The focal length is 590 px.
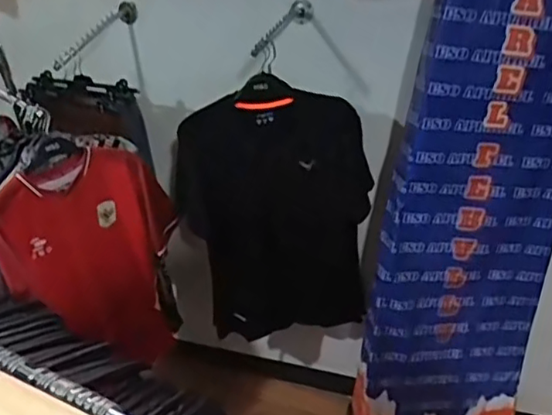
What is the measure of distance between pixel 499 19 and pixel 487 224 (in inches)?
17.99

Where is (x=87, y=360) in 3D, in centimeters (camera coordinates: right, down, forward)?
(-34.9, 28.3, 109.4)

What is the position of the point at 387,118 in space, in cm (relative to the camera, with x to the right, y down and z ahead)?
(29.7, -23.7, 157.0)

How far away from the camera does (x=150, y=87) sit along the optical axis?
185.7 centimetres

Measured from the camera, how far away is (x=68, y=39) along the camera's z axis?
1.767 meters

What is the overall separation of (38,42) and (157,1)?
1.321ft

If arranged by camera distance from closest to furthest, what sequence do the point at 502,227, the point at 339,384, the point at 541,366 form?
1. the point at 502,227
2. the point at 541,366
3. the point at 339,384

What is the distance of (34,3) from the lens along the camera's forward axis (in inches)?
67.91

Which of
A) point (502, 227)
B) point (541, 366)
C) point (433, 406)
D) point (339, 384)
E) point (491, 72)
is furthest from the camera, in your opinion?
point (339, 384)

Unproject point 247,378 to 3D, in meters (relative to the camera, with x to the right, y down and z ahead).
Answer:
(-0.092, 0.560, 1.934)

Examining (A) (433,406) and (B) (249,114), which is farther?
(A) (433,406)

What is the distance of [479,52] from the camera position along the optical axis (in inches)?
45.38

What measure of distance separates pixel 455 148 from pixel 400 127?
1.023 ft

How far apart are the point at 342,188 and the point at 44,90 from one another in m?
0.844

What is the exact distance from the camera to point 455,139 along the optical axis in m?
1.260

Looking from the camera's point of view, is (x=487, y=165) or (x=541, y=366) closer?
(x=487, y=165)

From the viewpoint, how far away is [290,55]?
1611 mm

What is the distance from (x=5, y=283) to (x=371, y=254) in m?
0.921

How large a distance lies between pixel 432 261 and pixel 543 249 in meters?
0.266

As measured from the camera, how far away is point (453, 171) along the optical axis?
1.287m

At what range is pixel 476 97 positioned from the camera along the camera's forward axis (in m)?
1.220

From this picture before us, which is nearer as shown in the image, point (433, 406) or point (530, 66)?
point (530, 66)

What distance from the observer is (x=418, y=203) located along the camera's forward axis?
131.3 cm
